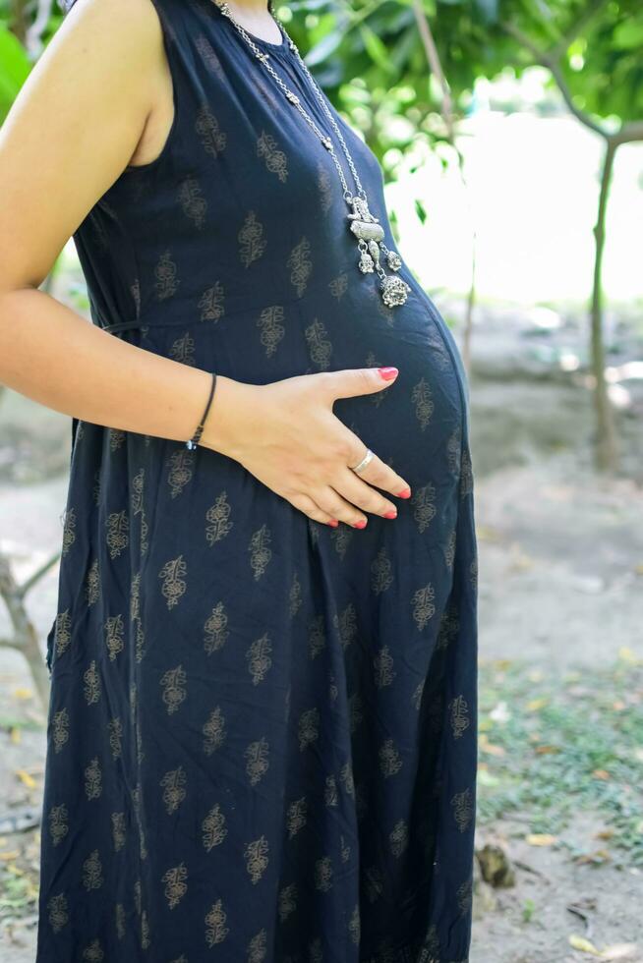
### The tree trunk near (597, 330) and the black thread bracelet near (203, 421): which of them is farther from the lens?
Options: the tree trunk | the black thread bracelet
the tree trunk

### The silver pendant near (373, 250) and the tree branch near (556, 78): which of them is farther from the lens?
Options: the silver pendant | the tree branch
the tree branch

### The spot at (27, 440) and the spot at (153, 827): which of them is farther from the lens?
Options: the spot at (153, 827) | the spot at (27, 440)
the spot at (27, 440)

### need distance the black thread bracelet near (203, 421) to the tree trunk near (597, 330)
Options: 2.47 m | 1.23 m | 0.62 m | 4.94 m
2.47 m

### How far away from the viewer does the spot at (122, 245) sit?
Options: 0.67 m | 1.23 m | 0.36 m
1.23 m

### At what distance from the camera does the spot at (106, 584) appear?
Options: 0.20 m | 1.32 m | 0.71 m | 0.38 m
1.32 m

